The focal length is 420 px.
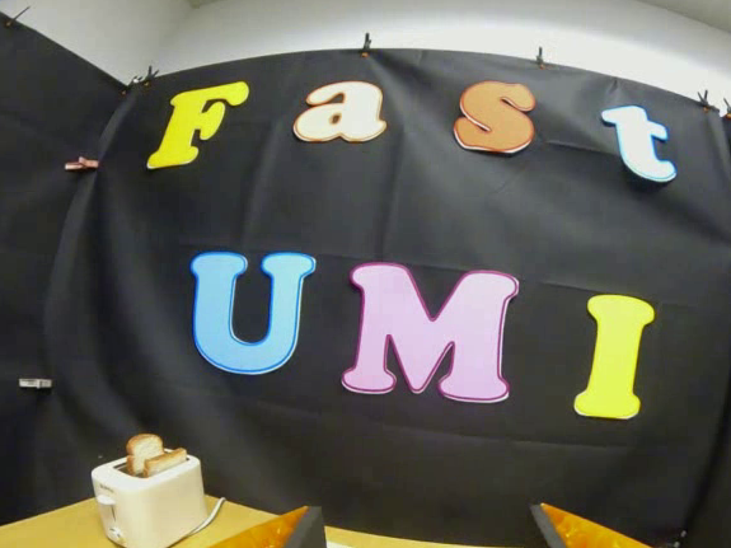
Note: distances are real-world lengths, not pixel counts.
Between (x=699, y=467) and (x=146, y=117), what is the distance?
1989 mm

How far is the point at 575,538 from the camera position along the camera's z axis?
88 millimetres

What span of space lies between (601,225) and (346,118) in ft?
2.27

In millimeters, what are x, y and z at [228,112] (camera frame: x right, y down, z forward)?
(-419, -560, 1112)

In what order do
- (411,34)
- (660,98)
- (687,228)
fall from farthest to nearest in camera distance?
1. (411,34)
2. (660,98)
3. (687,228)

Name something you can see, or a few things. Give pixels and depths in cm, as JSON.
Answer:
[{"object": "white toaster", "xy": [149, 502], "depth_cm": 50.8}]

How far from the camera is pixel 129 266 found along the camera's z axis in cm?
104.2

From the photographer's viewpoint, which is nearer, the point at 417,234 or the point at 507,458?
the point at 507,458

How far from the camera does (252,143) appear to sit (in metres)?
1.06

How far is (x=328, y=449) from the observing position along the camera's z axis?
818 mm

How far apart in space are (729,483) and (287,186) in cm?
133.7

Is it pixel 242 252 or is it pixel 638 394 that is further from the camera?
pixel 242 252

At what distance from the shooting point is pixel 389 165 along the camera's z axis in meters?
0.96

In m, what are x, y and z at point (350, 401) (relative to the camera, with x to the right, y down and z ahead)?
(-0.037, 0.302, 0.835)

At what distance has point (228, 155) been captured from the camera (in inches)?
41.87

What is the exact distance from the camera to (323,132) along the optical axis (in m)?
1.02

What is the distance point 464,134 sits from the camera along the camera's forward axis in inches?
37.24

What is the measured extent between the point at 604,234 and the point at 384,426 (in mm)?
686
